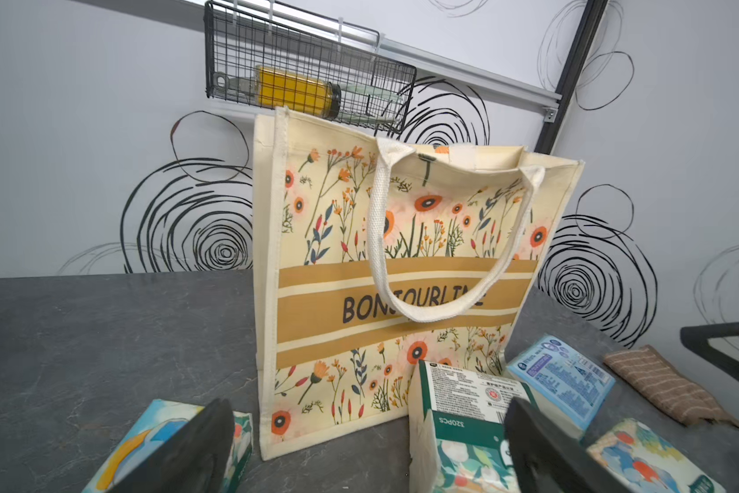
What distance is the canvas bag located at column 408, row 284 from the robot's fingertips? (Use absent if it's out of view.)
=> 260 mm
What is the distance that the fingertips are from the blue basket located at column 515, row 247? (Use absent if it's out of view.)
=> absent
